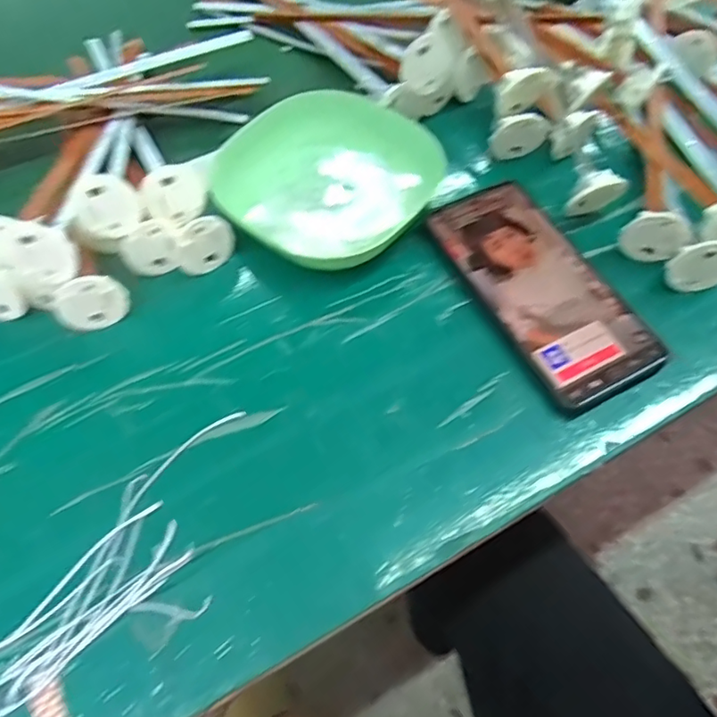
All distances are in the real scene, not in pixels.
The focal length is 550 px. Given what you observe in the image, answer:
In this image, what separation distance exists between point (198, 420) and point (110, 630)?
11.0 centimetres

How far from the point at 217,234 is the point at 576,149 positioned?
256 mm

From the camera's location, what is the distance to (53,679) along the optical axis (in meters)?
0.250

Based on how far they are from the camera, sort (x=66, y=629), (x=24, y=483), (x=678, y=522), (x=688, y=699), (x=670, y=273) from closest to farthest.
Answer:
(x=66, y=629), (x=24, y=483), (x=670, y=273), (x=688, y=699), (x=678, y=522)

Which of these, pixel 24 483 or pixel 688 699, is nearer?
pixel 24 483

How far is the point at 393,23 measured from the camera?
17.46 inches

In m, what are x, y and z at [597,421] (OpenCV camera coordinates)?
(0.134, 0.035, 0.306)

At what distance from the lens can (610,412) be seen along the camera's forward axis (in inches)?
12.16

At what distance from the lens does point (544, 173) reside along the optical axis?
1.336 feet

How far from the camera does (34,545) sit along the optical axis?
28.0 centimetres

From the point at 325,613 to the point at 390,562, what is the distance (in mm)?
41

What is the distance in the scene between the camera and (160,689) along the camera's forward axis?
25.0 cm

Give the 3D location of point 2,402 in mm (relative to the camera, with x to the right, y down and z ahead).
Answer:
(-209, 26, 321)

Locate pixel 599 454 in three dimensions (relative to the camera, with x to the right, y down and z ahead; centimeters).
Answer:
(13.1, 5.2, 29.7)

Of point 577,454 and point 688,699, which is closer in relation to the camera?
point 577,454

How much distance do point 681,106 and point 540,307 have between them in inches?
8.60

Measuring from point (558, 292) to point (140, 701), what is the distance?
311 mm

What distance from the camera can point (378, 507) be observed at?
292mm

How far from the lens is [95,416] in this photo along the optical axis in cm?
31.5

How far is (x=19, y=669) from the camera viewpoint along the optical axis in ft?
0.820

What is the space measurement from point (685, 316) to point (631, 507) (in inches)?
31.55

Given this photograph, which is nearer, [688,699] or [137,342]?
[137,342]

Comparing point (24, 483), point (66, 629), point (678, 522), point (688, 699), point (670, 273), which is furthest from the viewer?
point (678, 522)
